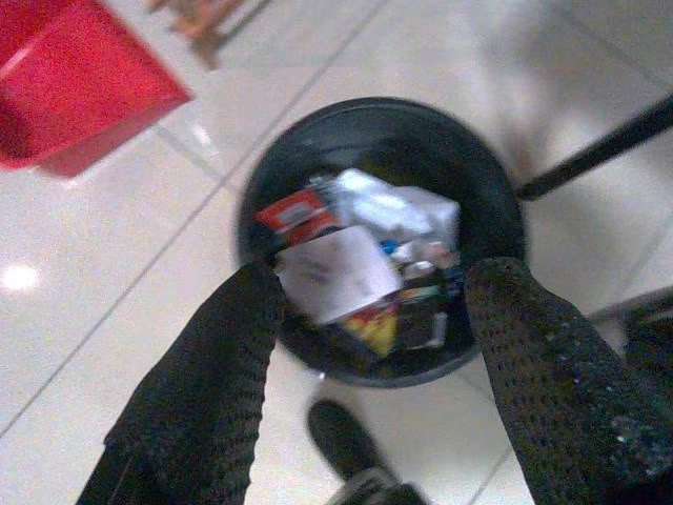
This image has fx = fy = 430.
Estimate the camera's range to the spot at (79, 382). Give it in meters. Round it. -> Somewhere near 0.57 m.
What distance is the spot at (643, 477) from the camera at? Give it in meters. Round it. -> Approximately 0.05 m.
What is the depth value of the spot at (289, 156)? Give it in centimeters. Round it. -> Roughly 43 cm from the viewpoint.
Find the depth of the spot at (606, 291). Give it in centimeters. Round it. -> The depth is 60 cm.
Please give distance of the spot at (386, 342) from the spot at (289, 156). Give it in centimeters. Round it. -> ~20 cm
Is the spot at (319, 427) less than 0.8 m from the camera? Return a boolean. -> True
